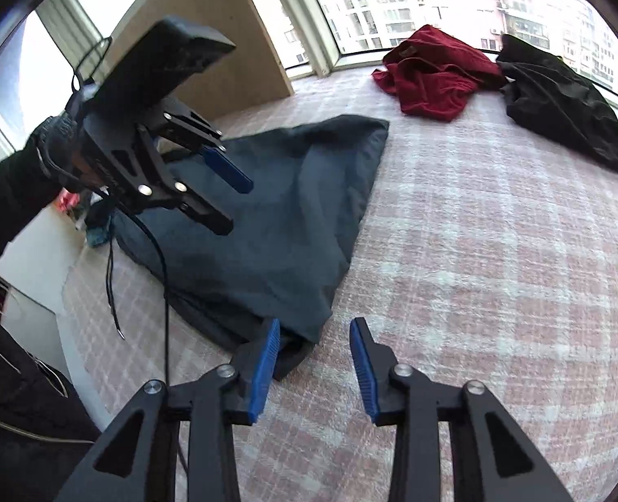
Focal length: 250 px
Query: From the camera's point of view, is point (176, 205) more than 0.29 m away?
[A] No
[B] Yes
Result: A
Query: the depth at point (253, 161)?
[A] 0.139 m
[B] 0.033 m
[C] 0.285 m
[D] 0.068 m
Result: C
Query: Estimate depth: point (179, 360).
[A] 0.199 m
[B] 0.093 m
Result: A
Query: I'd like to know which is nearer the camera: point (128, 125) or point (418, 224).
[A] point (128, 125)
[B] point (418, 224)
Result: A
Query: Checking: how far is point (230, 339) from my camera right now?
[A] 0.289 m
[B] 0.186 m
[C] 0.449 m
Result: B
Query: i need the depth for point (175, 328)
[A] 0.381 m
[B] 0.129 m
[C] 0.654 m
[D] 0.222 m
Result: D
